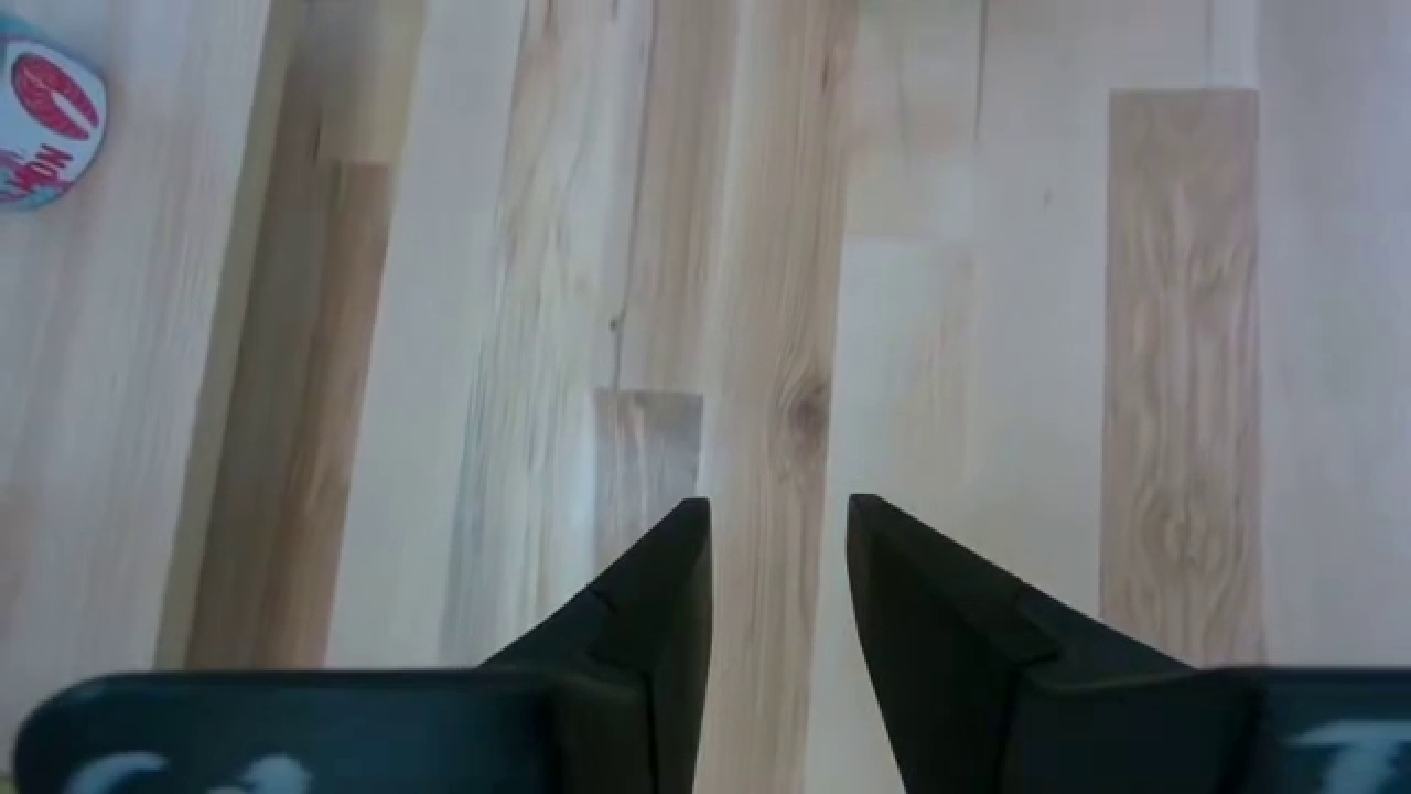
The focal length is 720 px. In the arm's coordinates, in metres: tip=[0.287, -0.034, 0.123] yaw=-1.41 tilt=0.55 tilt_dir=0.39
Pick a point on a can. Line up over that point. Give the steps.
Can: pixel (51, 84)
Spot straight below the gripper: (800, 533)
Offset right in the image: about -0.243 m
Offset up in the image: about 0.146 m
Image right, in the arm's axes = (cos(yaw), sin(yaw)) = (cos(-1.41), sin(-1.41)) = (0.160, -0.987)
Image up, in the arm's axes = (-sin(yaw), cos(yaw)) = (0.987, 0.160)
Move = offset right * image right + offset up * image up = -0.243 * (0.160, -0.987) + 0.146 * (0.987, 0.160) = (0.105, 0.263) m
New position = tip + move = (0.287, -0.034) + (0.105, 0.263) = (0.392, 0.229) m
Length of the move = sqrt(0.105^2 + 0.263^2) = 0.283 m
Lined up before moving (within 0.02 m)? 0.283 >= 0.02, so no
